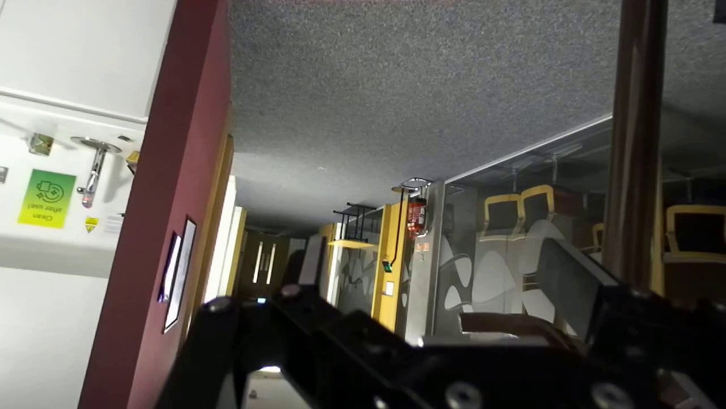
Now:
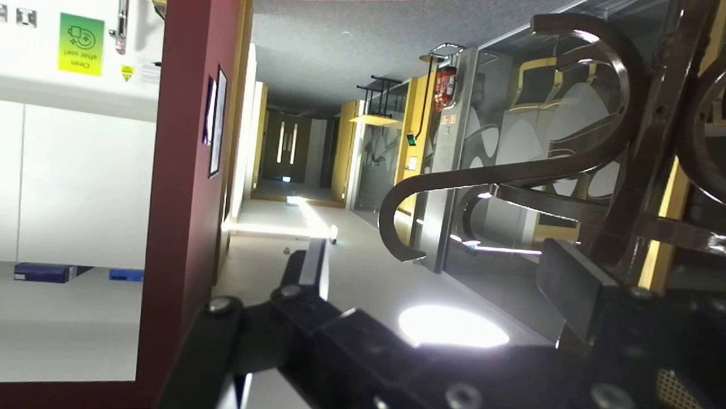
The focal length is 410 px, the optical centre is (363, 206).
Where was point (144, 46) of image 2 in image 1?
[113, 198]
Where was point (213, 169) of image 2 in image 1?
[170, 321]
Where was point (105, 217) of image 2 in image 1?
[38, 385]
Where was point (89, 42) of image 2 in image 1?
[56, 196]
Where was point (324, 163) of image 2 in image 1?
hidden
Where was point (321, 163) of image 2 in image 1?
hidden
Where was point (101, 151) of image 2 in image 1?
[47, 309]
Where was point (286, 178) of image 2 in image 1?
[259, 305]
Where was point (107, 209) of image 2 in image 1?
[42, 375]
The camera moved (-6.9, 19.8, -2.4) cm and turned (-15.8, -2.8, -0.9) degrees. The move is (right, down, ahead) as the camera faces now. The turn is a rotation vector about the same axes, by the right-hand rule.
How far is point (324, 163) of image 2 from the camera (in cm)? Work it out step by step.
Match in image 1: hidden, so can't triangulate
Depth by eye ~ 878.0 cm
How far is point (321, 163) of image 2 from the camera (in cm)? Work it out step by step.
Match in image 1: hidden, so can't triangulate
Depth by eye ~ 877.1 cm
